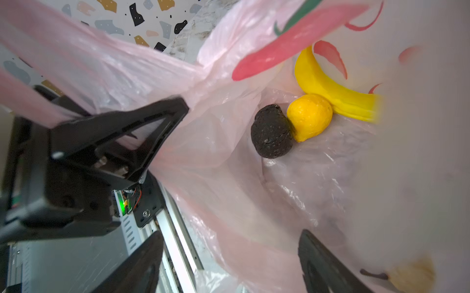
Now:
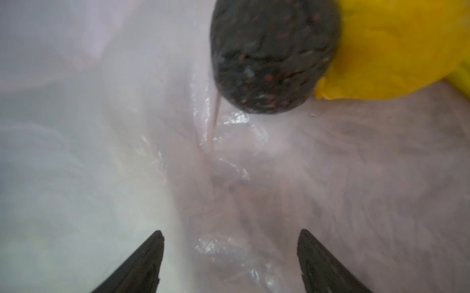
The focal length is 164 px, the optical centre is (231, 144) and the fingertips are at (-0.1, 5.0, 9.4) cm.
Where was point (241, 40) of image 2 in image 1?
[263, 140]
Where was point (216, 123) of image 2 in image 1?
[262, 167]
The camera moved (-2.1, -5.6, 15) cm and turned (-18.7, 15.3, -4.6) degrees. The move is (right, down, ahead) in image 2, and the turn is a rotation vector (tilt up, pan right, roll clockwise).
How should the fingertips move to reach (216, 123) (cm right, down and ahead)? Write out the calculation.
In image 1: (262, 167)
Lens distortion: small, but non-square pixels can throw off triangulation
Depth by eye ≈ 11.5 cm
Right of the camera = (x - centre x) × depth / focal length = (216 - 231) × 11.5 / 164 = -1.1 cm
Down from the camera = (y - centre y) × depth / focal length = (123 - 144) × 11.5 / 164 = -1.5 cm
Offset = (right, down, depth) - fingertips = (-1.1, -1.5, 11.5) - (-0.1, 5.0, 9.4) = (-1.0, -6.5, 2.1) cm
Would the fingertips close on that exact spot? no
